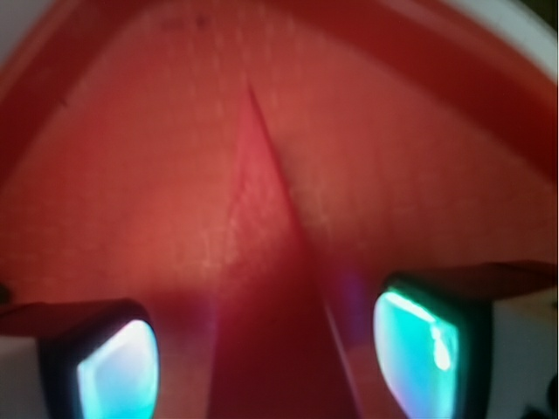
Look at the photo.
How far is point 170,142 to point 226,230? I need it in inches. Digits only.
1.3
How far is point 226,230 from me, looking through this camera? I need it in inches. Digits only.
3.2
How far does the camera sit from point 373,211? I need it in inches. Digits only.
3.0
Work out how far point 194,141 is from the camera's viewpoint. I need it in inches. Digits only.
3.4
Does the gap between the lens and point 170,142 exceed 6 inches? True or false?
False.
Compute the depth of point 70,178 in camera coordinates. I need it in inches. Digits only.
3.5
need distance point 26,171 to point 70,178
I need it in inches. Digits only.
0.7
